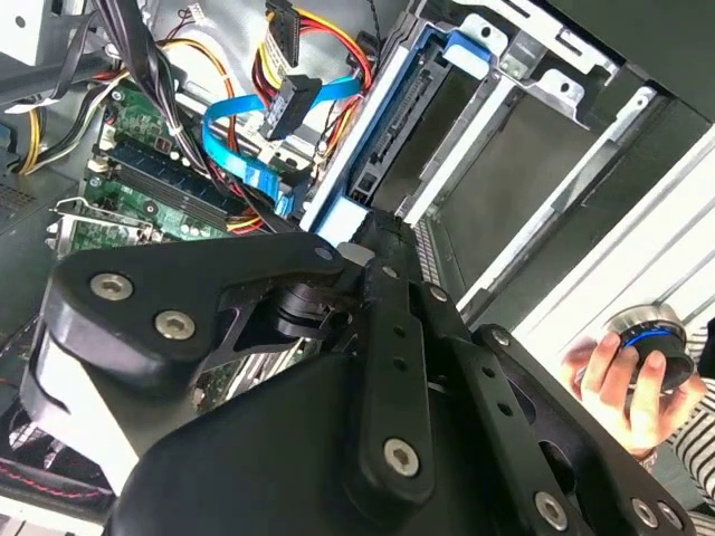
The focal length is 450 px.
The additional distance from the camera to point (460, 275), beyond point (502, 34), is 117 millimetres.
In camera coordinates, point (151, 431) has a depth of 63 millimetres.
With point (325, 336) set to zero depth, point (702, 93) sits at 35 millimetres.
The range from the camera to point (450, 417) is 86 millimetres.
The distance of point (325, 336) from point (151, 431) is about 53 millimetres.
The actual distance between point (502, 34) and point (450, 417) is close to 130 millimetres.
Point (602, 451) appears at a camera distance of 90 millimetres.
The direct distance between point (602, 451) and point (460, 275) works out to 180 millimetres.
